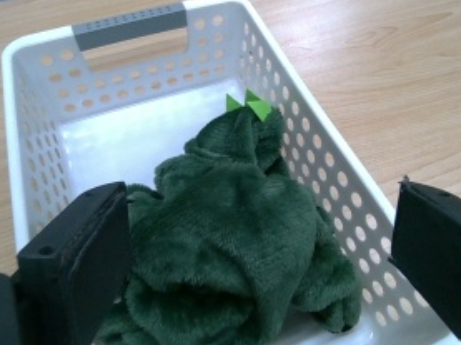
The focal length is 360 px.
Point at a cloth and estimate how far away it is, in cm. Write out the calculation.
Location: (228, 257)
Endpoints: (124, 297), (319, 206)
Size in pixels = sqrt((319 - 124)**2 + (297 - 206)**2) = 215 px
True size ~ 10.0 cm
Distance = focal length * true size / size in pixels = 360 * 10.0 / 215 = 16.7 cm
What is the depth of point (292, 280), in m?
0.153
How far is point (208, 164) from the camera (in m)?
0.206
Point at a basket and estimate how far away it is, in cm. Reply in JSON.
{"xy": [128, 27], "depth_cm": 25.3}
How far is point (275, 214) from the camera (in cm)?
15.4
